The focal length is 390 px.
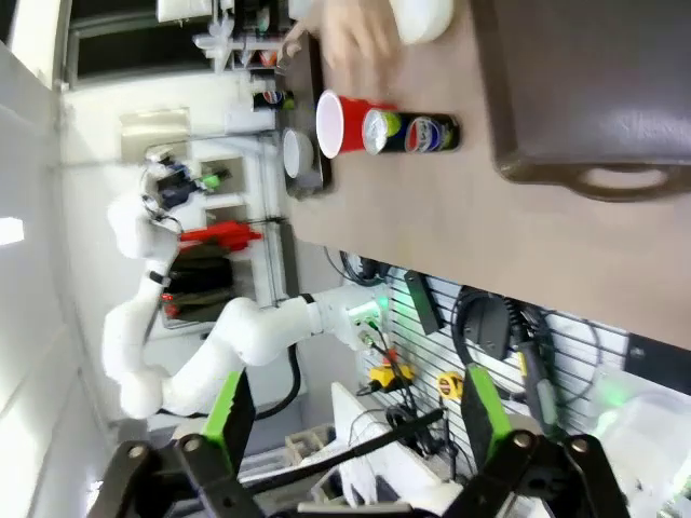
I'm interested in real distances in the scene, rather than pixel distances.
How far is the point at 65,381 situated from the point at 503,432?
4.022 m

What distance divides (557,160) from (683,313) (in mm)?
187

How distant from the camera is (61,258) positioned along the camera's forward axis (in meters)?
3.354

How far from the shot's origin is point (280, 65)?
0.997 meters

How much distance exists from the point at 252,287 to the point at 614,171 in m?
4.420

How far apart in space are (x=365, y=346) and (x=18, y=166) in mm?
3229

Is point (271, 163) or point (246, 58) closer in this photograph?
point (246, 58)

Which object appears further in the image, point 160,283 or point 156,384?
point 160,283

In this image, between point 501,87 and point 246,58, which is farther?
point 246,58

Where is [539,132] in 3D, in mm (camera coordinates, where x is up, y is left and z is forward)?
(135, -193, 344)

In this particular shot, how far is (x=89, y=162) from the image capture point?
346.4cm

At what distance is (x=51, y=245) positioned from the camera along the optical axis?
3.105 m

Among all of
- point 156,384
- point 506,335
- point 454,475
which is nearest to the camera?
point 506,335

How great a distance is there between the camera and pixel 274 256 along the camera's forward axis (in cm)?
450.5

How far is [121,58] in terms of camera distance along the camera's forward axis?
3421 mm

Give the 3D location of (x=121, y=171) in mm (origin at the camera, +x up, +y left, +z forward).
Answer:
(1033, 2419, 3643)

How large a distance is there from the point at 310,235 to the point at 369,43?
1.779 feet

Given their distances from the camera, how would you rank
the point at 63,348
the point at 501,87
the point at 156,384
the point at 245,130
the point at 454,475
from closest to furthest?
the point at 501,87, the point at 454,475, the point at 156,384, the point at 63,348, the point at 245,130

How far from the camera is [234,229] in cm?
416.0

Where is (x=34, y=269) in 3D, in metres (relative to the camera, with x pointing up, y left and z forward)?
(-0.019, 2.699, 2.613)

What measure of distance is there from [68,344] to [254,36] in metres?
3.396

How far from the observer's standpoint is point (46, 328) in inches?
107.15

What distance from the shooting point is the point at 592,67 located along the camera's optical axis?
266 mm
